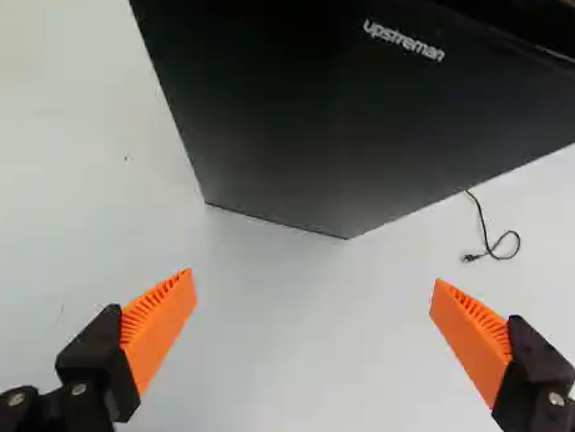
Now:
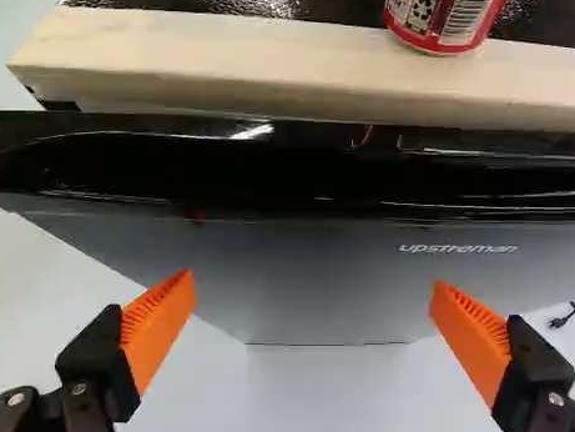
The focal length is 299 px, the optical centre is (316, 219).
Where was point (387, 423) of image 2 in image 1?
[310, 293]
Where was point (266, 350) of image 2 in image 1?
[225, 216]
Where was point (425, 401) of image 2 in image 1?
[346, 285]
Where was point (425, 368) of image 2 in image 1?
[354, 262]
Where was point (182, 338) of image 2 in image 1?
[146, 182]
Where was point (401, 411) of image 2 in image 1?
[324, 287]
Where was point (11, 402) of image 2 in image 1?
on the gripper
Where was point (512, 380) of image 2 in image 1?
on the gripper
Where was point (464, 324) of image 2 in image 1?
on the gripper
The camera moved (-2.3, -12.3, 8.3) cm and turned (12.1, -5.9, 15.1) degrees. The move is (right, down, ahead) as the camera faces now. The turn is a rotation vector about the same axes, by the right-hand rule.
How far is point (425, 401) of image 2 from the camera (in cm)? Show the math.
In image 1: (346, 285)
Lens distortion: small
Corrected for the turn = (346, 285) rotated by (-12.1, 5.9, -15.1) degrees = (407, 341)
Shift in y = 341 - 401 = -60 px
Pixels from centre = 341 - 219 = 122 px
Depth = (focal length · move down - pixels from centre · move ahead) / shift = (299 · (-12.3) - 122 · 8.3) / (-60) = (-3677.7 - 1012.6) / (-60) = -4690.3 / (-60) = 78.2 cm
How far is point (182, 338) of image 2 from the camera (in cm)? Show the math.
In image 1: (146, 182)
Lens distortion: small
Corrected for the turn = (146, 182) rotated by (-12.1, 5.9, -15.1) degrees = (187, 285)
Shift in y = 285 - 338 = -53 px
Pixels from centre = 285 - 219 = 66 px
Depth = (focal length · move down - pixels from centre · move ahead) / shift = (299 · (-12.3) - 66 · 8.3) / (-53) = (-3677.7 - 547.8) / (-53) = -4225.5 / (-53) = 79.7 cm
